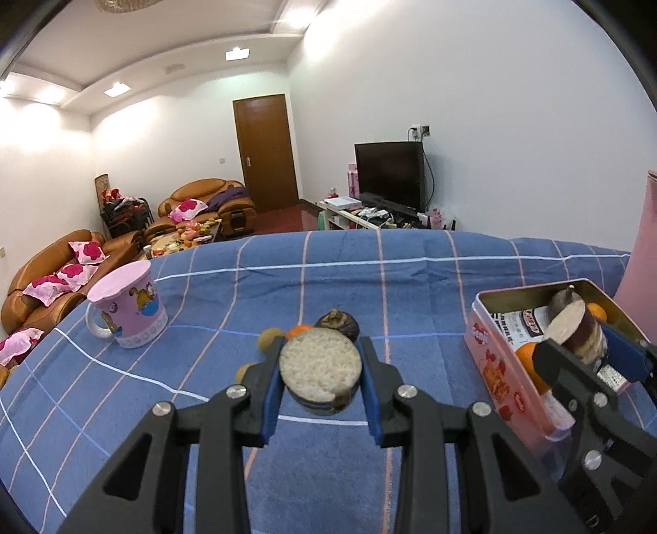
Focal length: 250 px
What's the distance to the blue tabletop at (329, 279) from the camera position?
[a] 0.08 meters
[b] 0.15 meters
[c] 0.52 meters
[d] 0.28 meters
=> [d] 0.28 meters
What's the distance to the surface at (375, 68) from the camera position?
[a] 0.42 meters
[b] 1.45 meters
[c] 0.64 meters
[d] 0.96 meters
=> [b] 1.45 meters
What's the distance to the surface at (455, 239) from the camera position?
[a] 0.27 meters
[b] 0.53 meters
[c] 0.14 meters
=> [a] 0.27 meters
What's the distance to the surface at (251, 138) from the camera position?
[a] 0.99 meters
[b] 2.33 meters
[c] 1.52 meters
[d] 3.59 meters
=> [d] 3.59 meters
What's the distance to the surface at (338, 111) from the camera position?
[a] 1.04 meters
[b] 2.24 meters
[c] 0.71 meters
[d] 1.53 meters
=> [b] 2.24 meters
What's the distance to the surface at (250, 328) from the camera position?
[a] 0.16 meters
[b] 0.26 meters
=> [b] 0.26 meters
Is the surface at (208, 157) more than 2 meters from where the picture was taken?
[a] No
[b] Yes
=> [b] Yes
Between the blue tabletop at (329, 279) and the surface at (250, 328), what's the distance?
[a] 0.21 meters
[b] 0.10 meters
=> [b] 0.10 meters
